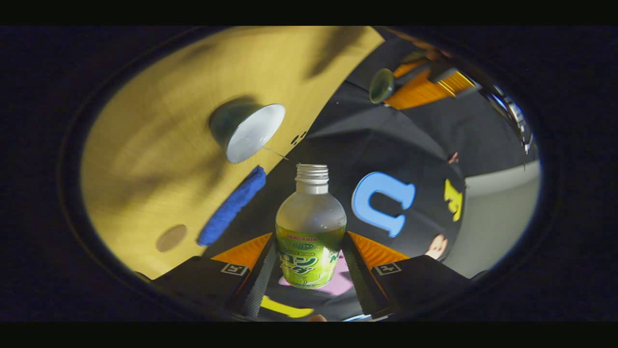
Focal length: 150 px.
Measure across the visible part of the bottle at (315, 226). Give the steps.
Actual size ≈ 5.8 cm
Edge pixels: (275, 226), (345, 226)
Apparent size = 345 - 275 = 70 px
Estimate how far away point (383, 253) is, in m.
0.094
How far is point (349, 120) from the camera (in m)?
0.541
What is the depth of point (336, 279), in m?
0.451
